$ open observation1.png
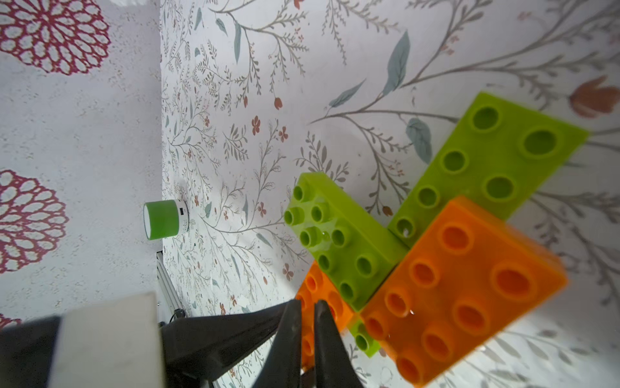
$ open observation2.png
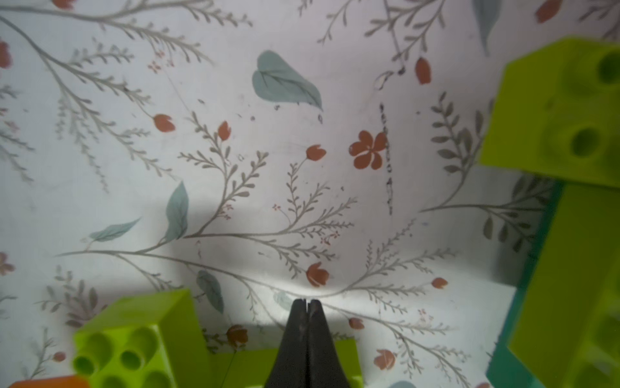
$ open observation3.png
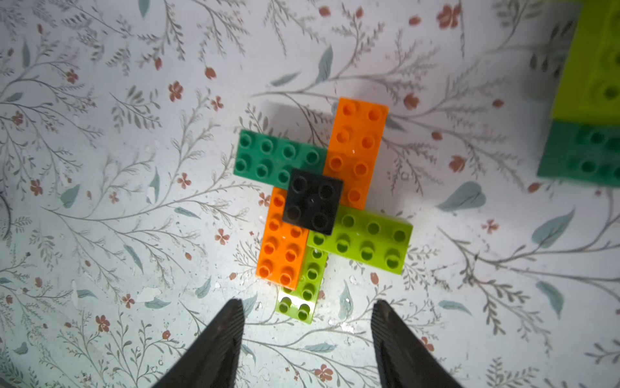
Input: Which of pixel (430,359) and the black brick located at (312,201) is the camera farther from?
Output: the black brick located at (312,201)
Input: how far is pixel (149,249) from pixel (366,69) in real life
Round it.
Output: roughly 0.26 m
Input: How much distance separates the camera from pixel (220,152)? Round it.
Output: roughly 0.20 m
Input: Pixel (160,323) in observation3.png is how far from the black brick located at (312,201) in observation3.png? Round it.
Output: roughly 0.22 m
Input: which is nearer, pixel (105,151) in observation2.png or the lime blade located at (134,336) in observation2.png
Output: the lime blade located at (134,336) in observation2.png
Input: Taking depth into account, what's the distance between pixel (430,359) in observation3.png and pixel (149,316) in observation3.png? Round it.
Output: roughly 0.27 m
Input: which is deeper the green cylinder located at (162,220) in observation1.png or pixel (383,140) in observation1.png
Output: the green cylinder located at (162,220) in observation1.png
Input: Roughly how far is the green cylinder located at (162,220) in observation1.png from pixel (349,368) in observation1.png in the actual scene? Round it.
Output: roughly 0.40 m
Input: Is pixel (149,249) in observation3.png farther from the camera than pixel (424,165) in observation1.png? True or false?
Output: true
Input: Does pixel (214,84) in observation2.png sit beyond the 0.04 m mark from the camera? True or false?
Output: true
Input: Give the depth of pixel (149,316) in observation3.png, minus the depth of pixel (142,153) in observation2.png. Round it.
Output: 0.13 m
